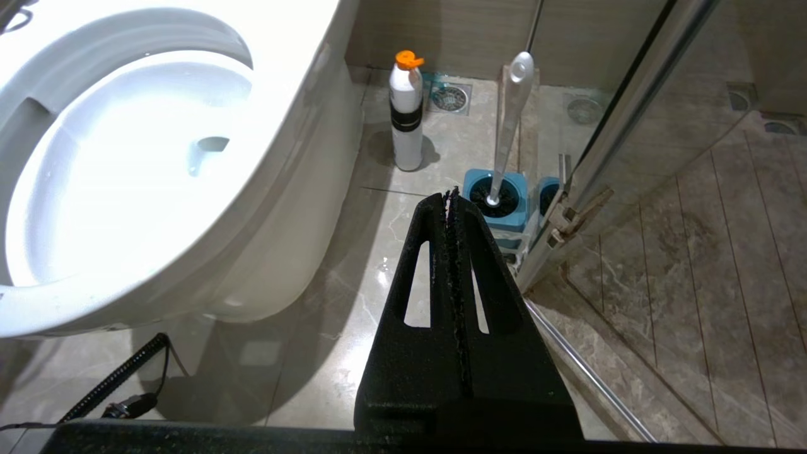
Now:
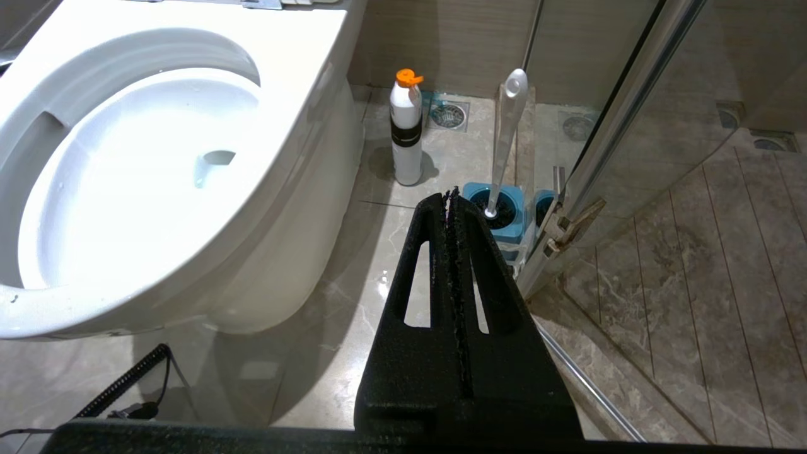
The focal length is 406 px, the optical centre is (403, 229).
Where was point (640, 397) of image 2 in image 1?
[643, 386]
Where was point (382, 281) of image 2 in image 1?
[382, 269]
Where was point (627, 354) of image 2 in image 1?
[630, 343]
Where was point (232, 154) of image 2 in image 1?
[226, 140]
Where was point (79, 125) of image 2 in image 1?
[66, 112]
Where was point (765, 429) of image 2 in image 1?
[767, 418]
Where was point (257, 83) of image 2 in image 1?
[250, 66]
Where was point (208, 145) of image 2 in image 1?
[200, 131]
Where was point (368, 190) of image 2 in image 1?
[367, 176]
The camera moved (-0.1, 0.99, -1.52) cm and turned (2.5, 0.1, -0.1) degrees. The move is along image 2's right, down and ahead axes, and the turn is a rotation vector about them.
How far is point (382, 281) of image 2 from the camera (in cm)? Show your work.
Match in image 1: (382, 269)
Lens distortion: small
Corrected for the turn = (382, 269) rotated by (-2.5, -0.1, 0.1) degrees = (381, 287)
Shift in y = 287 − 281 = 6 px, too small to triangulate
Estimated depth ≈ 78.4 cm
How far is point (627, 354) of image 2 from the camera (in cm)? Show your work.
Match in image 1: (630, 343)
Lens distortion: small
Corrected for the turn = (630, 343) rotated by (-2.5, -0.1, 0.1) degrees = (632, 363)
Shift in y = 363 − 354 = 9 px, too small to triangulate
Estimated depth ≈ 67.5 cm
